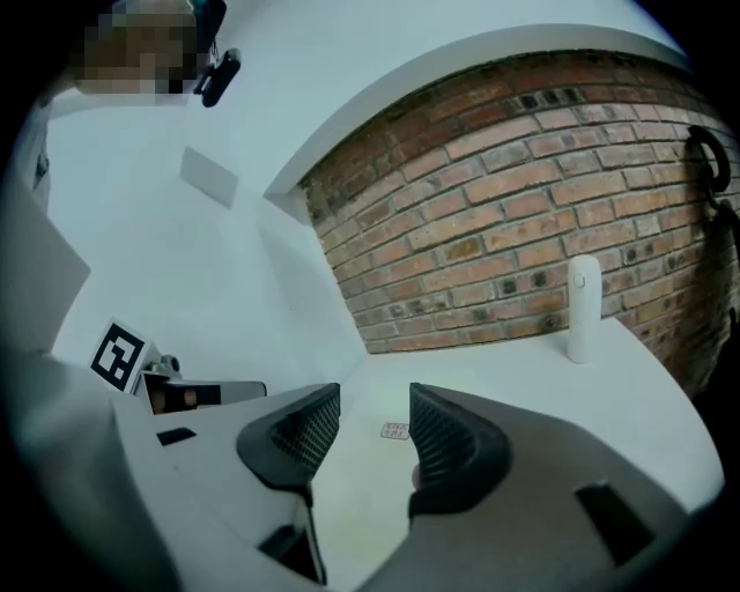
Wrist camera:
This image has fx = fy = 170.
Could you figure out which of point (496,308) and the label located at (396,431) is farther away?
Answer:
point (496,308)
